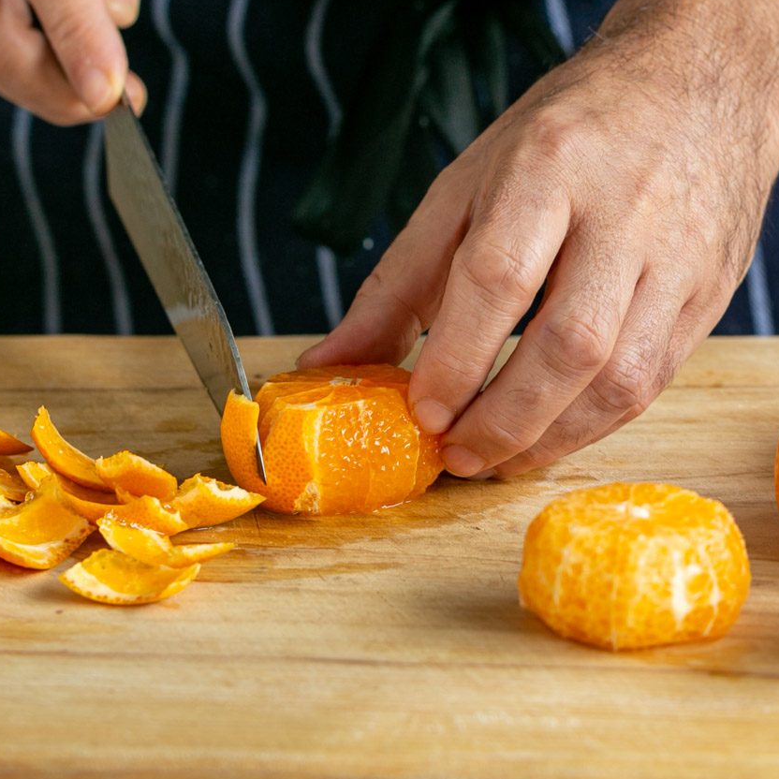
Prompt: distance camera the orange peel at (124, 580)
Report lengths in centimetres.
Response: 60.5cm, roughly.

Prompt: Estimate the camera's range to the knife at (170, 259). Report lengths in centimetres.
Response: That's 71.9cm.

